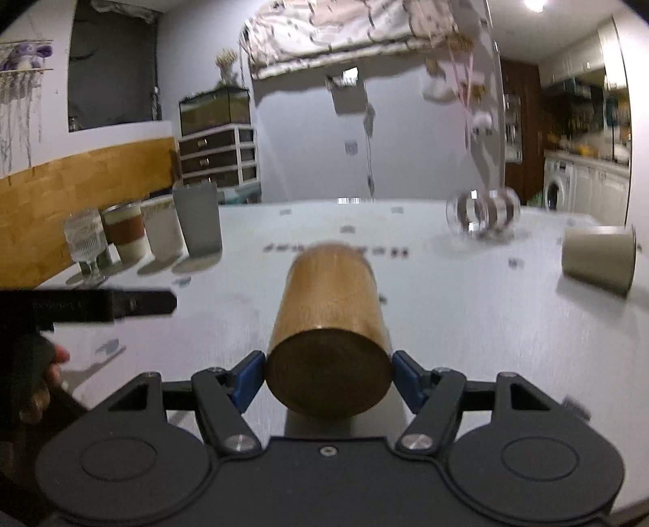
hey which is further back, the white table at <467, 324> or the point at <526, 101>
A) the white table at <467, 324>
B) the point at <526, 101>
B) the point at <526, 101>
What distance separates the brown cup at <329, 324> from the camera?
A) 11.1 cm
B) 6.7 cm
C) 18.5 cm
A) 11.1 cm
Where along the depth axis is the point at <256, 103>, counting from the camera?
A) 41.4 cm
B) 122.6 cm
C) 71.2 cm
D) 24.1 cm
B) 122.6 cm
